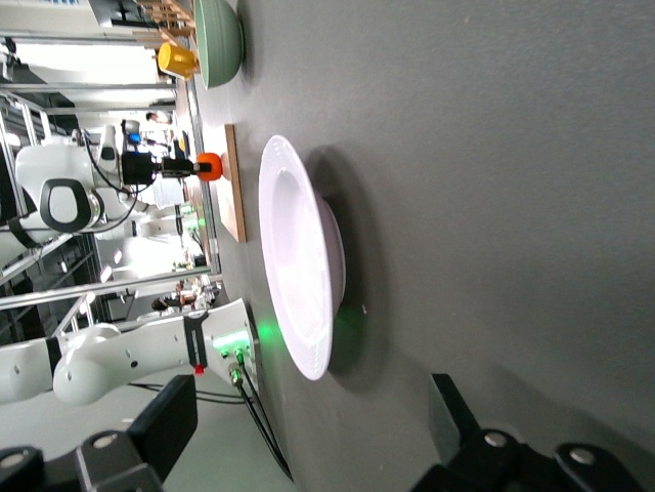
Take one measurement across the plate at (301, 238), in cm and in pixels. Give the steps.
Physical size ≈ 18.2 cm
Edges: (287, 141), (321, 376)
Size in pixels = √((321 - 287)² + (376 - 141)²) = 237 px
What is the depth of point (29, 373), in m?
0.747
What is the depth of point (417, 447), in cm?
25.0
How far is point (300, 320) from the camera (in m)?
0.391
